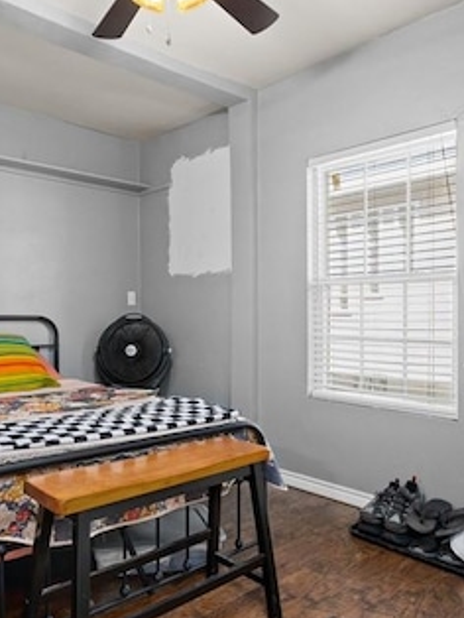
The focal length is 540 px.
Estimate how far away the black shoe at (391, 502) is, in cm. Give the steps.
Opposite edges: (413, 476), (389, 531)
True span parallel to the image plane ≈ 28.8 cm
Span in pixels = √((413 − 389)² + (531 − 476)²) = 60 px
Depth = focal length × true span / span in pixels = 540 × 28.8 / 60 = 259.2 cm
